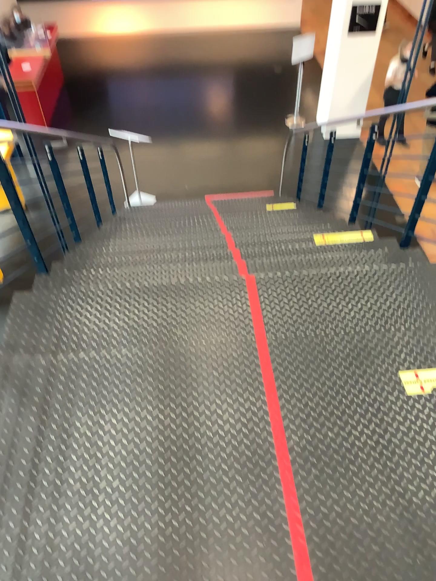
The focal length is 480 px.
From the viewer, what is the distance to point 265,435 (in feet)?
5.88

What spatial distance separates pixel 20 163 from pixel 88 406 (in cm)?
144

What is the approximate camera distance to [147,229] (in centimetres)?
403

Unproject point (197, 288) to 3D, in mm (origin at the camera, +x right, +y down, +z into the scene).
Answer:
(-96, 19, 2383)

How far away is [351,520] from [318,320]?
2.76 feet

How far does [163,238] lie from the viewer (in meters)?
3.62

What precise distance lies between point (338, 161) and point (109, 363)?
3324 mm

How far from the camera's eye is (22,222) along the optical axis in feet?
8.39

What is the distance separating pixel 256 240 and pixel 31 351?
170 cm

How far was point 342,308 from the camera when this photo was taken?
221 centimetres

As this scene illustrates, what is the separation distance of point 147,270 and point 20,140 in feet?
3.11

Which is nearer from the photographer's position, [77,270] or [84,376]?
[84,376]

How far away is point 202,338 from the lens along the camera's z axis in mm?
2104

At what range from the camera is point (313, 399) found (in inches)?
74.4

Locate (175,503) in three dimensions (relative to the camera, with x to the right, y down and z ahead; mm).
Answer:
(-142, 740, 1627)

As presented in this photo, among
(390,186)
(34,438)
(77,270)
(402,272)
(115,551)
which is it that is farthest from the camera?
(390,186)

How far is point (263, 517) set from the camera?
1598mm

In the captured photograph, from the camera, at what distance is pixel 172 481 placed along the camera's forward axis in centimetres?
168

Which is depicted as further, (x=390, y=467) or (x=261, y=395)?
(x=261, y=395)

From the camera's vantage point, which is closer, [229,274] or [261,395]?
[261,395]

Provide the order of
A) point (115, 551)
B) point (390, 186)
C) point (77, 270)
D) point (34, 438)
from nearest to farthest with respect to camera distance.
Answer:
point (115, 551)
point (34, 438)
point (77, 270)
point (390, 186)

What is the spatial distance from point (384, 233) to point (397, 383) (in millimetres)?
1734

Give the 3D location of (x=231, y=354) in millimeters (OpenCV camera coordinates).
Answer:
(62, 295, 2041)
